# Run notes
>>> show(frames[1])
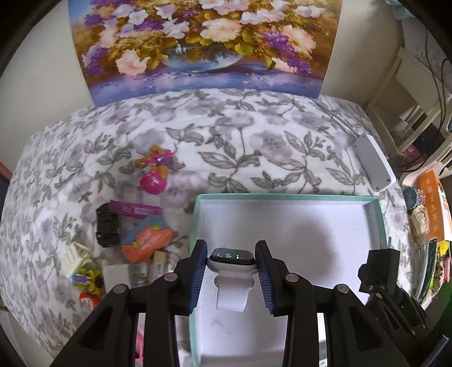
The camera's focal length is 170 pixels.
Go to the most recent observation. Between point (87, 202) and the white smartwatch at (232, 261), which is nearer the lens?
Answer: the white smartwatch at (232, 261)
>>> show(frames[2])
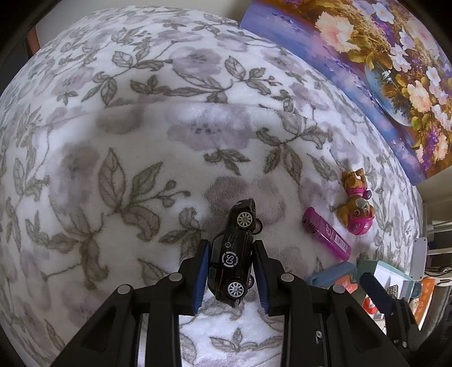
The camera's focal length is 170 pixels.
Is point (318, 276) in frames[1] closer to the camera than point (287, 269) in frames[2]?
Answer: no
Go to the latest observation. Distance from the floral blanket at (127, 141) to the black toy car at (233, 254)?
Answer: 4.7 inches
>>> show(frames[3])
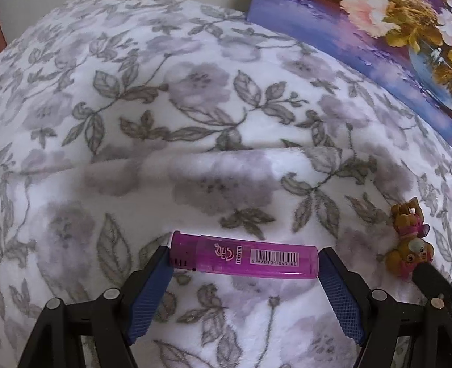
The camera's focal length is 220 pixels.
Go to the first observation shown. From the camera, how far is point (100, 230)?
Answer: 7.1 inches
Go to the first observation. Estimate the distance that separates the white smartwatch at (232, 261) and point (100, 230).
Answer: 7.3 inches
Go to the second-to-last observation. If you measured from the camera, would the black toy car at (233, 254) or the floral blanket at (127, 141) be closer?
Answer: the black toy car
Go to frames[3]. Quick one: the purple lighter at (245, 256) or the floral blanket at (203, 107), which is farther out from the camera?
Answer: the floral blanket
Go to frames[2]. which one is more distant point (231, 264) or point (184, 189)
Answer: point (184, 189)
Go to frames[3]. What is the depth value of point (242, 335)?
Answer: 4.8 inches
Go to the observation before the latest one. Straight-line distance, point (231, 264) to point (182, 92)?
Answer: 6.1 inches
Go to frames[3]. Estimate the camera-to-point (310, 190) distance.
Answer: 6.5 inches
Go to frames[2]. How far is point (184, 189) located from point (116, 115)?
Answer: 3.5 inches
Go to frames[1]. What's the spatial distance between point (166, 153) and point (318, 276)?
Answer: 11.0 inches
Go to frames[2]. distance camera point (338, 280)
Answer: 5.0 inches
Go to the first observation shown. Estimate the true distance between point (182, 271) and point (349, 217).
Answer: 10.3 inches
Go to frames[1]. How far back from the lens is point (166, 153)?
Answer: 9.5 inches
